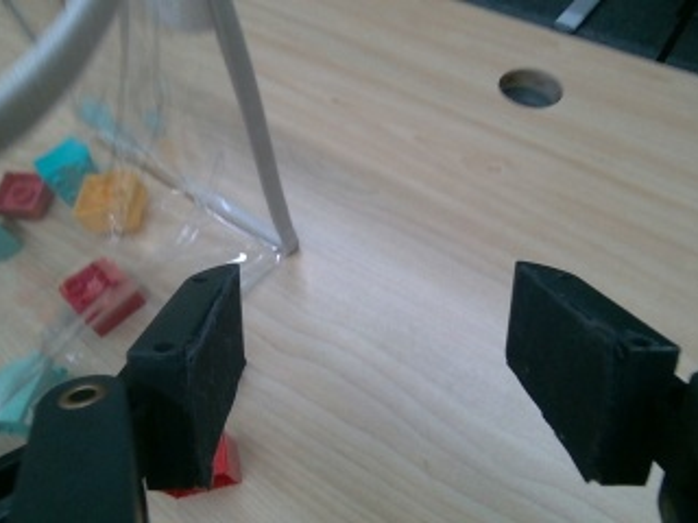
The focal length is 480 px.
Find the real distance, not the image one, between the spot at pixel (160, 369) and the spot at pixel (590, 417).

About 6.7 cm

Find the real distance, not the image one, between the spot at pixel (352, 208) and the spot at pixel (151, 343).

About 25.0 cm

Find the real distance, not the image one, between the spot at pixel (533, 140) and the spot at pixel (548, 264).

About 10.8 cm

Does the spot at pixel (151, 343) appear closer to the camera than the spot at pixel (352, 208) in this picture? Reply YES or NO.

YES

When you look at this picture and think about how far things are from the camera, which would you say is nearer, the spot at pixel (533, 140) or the spot at pixel (546, 336)?

The spot at pixel (546, 336)

